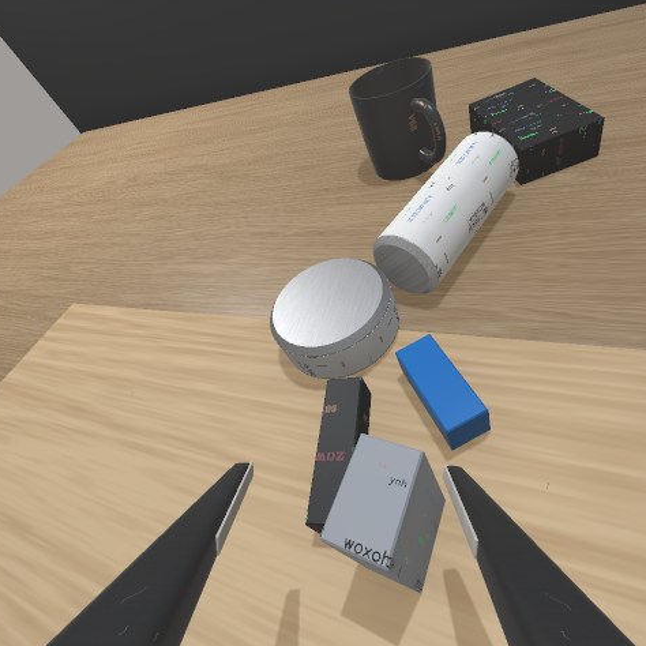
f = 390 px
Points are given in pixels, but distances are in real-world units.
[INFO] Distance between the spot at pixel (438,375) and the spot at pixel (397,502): 8.7 centimetres
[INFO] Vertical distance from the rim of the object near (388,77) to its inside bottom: 7.6 centimetres
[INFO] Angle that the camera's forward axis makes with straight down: 45 degrees
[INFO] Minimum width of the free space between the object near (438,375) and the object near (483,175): 4.5 centimetres
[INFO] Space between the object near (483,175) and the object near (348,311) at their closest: 0.7 centimetres
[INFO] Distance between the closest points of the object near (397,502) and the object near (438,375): 2.5 centimetres
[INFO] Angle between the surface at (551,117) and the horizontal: 0 degrees
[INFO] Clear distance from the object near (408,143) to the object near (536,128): 3.2 centimetres
